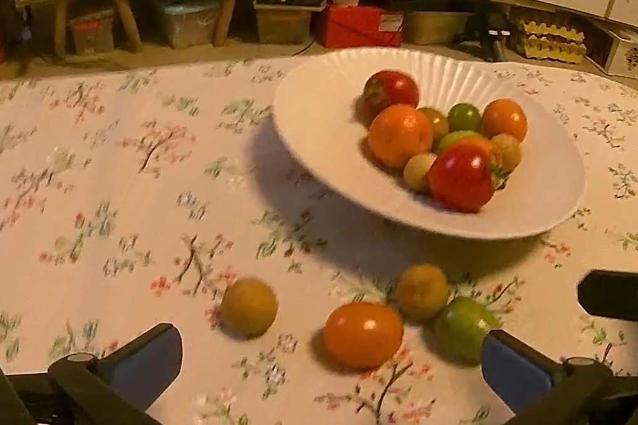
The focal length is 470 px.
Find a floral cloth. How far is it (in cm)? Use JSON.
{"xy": [57, 217], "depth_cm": 24.7}
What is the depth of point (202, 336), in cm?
21.1
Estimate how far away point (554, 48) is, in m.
1.371
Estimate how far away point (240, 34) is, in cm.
119.2
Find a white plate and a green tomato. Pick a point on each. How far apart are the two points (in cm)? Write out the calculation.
White plate: at (319, 129), depth ≈ 29.2 cm
Green tomato: at (462, 327), depth ≈ 20.8 cm
Difference in the image plane ≈ 12.7 cm
Depth difference = 29.2 - 20.8 = 8.4 cm
Straight-line distance = √(difference in the image plane² + depth difference²) = √(12.7² + 8.4²) = 15.2 cm
